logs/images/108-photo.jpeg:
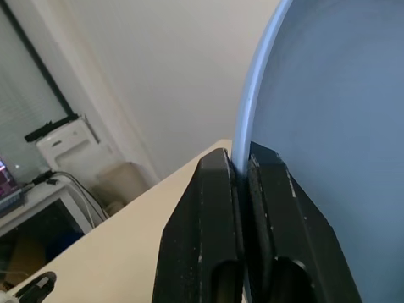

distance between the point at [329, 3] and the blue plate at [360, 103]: 42 millimetres
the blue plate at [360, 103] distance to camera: 134 millimetres
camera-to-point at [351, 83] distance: 131 millimetres
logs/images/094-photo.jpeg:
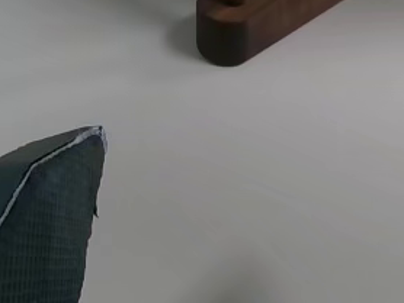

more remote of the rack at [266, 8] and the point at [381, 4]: the point at [381, 4]
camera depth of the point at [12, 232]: 70 millimetres
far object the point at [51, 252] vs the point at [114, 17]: the point at [114, 17]
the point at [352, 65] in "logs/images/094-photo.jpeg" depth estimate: 211 millimetres
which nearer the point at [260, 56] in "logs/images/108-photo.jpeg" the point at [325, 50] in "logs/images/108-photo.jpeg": the point at [260, 56] in "logs/images/108-photo.jpeg"
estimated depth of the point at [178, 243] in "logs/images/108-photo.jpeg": 65 millimetres
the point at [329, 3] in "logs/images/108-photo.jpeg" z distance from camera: 117 millimetres
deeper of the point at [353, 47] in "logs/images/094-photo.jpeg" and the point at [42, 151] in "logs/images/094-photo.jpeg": the point at [353, 47] in "logs/images/094-photo.jpeg"
